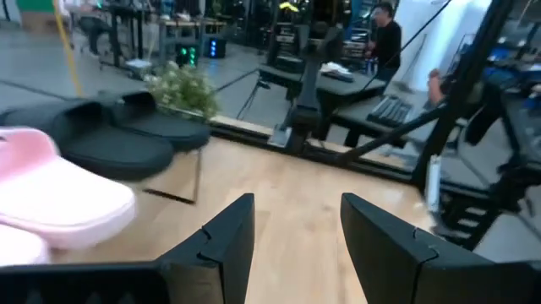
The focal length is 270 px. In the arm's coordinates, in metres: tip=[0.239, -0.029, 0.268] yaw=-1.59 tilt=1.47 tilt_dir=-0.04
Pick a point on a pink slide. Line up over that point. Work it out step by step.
Pink slide: pixel (64, 203)
Spot straight below the gripper: below the picture
Error right in the picture: about -0.173 m
Error up in the picture: about 0.106 m
Picture right, in the arm's axes = (cos(yaw), sin(yaw)) = (cos(-1.59), sin(-1.59)) = (-0.019, -1.000)
Picture up, in the arm's axes = (-sin(yaw), cos(yaw)) = (1.000, -0.019)
Move = error right * picture right + error up * picture up = -0.173 * (-0.019, -1.000) + 0.106 * (1.000, -0.019) = (0.109, 0.171) m
Goal = tip + move = (0.239, -0.029) + (0.109, 0.171) = (0.348, 0.142) m
Length of the move = sqrt(0.109^2 + 0.171^2) = 0.203 m
Lined up before moving (within 0.02 m)? 0.203 >= 0.02, so no
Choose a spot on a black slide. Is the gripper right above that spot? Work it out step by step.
Black slide: pixel (119, 154)
Spot straight below the gripper: below the picture
Error right in the picture: about -0.175 m
Error up in the picture: about 0.206 m
Picture right, in the arm's axes = (cos(yaw), sin(yaw)) = (cos(-1.59), sin(-1.59)) = (-0.019, -1.000)
Picture up, in the arm's axes = (-sin(yaw), cos(yaw)) = (1.000, -0.019)
Move = error right * picture right + error up * picture up = -0.175 * (-0.019, -1.000) + 0.206 * (1.000, -0.019) = (0.209, 0.171) m
Goal = tip + move = (0.239, -0.029) + (0.209, 0.171) = (0.448, 0.142) m
Length of the move = sqrt(0.209^2 + 0.171^2) = 0.270 m
Lined up (within 0.02 m)? 0.270 >= 0.02, so no
